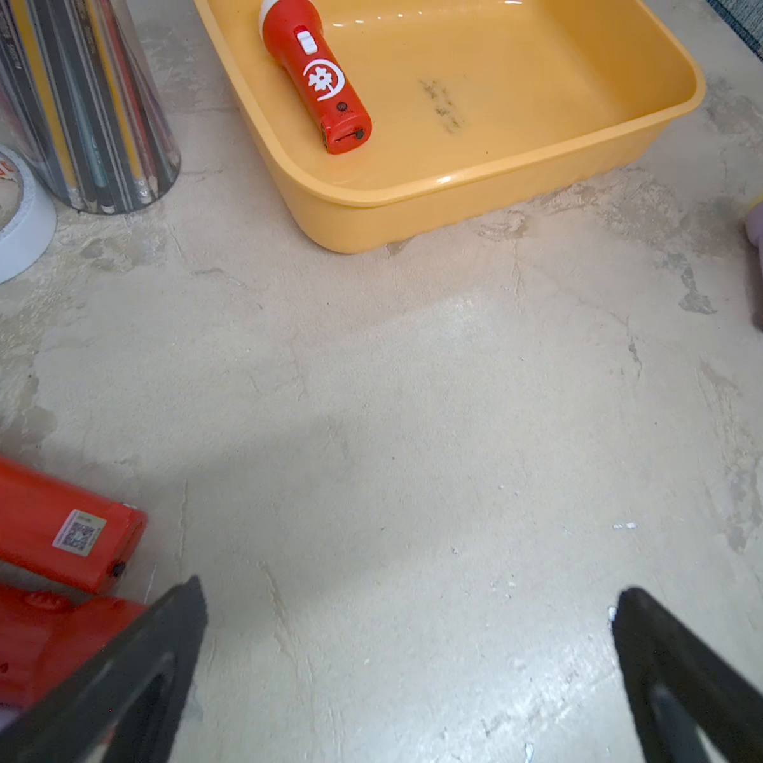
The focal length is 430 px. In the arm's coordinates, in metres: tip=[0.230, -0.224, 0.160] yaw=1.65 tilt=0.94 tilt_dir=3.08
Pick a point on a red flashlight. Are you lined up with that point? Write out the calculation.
Red flashlight: pixel (353, 131)
Going straight down, the gripper lands at: (366, 602)
Gap right in the image ≈ -0.025 m
Gap up in the image ≈ 0.292 m
Image right, in the arm's axes = (cos(yaw), sin(yaw)) = (cos(1.65), sin(1.65)) = (-0.079, 0.997)
Image up, in the arm's axes = (-sin(yaw), cos(yaw)) = (-0.997, -0.079)
Move = gap right * image right + gap up * image up = -0.025 * (-0.079, 0.997) + 0.292 * (-0.997, -0.079) = (-0.289, -0.048) m
Goal = tip + move = (0.230, -0.224) + (-0.289, -0.048) = (-0.059, -0.272) m
Length of the move = sqrt((-0.289)^2 + (-0.048)^2) = 0.293 m
Lined up (within 0.02 m)? 0.293 >= 0.02, so no
